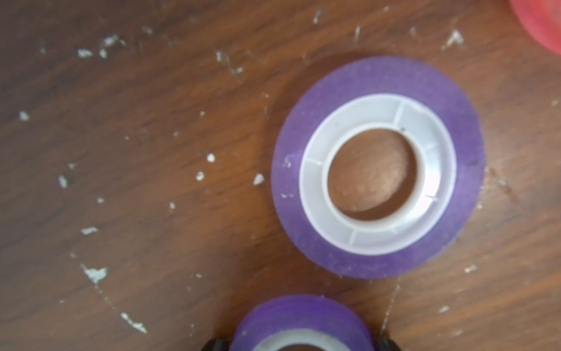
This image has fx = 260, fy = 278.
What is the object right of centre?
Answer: A roll of purple tape
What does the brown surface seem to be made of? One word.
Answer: Wood
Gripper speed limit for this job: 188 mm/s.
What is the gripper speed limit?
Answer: 188 mm/s
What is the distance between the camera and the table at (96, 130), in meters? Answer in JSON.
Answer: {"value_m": 0.077}
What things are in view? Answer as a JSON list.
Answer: ["purple tape roll", "purple tape roll", "red object", "wooden surface"]
